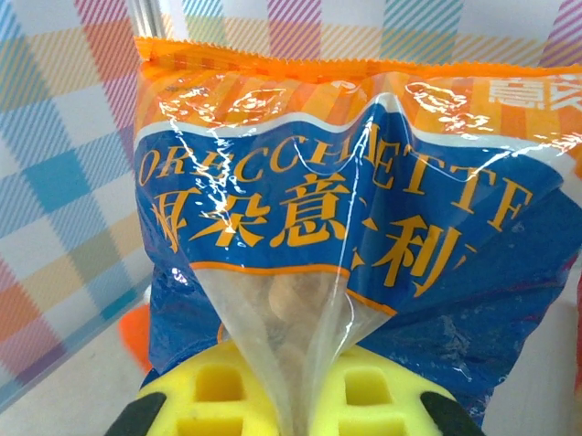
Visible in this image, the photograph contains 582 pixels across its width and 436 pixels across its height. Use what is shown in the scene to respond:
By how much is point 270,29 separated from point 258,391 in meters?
0.555

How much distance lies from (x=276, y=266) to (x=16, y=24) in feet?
2.029

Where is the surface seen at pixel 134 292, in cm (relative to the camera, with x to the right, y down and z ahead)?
(-36.9, 17.6, 83.6)

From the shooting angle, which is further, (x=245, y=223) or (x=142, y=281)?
(x=142, y=281)

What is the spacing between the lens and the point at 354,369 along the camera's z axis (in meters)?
0.071

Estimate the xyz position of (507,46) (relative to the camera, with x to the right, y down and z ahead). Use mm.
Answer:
(230, -183, 382)

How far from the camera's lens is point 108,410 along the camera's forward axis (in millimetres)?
583

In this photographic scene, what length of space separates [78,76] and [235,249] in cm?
64.1

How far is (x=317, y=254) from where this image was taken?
79 millimetres

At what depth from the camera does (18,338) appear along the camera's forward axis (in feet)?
2.089

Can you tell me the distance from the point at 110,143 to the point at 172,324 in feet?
2.119

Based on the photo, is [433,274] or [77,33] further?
[77,33]

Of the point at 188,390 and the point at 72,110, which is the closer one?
the point at 188,390

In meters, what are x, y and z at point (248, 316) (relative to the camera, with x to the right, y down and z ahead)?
(-0.009, 0.020, 0.074)

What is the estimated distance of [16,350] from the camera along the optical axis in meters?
0.640

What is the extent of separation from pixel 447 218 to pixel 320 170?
0.110ft

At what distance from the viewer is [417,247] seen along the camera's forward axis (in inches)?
3.53

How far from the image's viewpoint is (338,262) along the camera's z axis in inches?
3.07

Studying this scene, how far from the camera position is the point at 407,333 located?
10.1 centimetres

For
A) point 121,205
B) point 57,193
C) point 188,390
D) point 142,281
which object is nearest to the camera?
point 188,390

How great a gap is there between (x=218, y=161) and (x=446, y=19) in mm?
412

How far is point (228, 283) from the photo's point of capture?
78mm

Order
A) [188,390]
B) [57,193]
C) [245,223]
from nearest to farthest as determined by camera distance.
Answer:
[188,390] → [245,223] → [57,193]
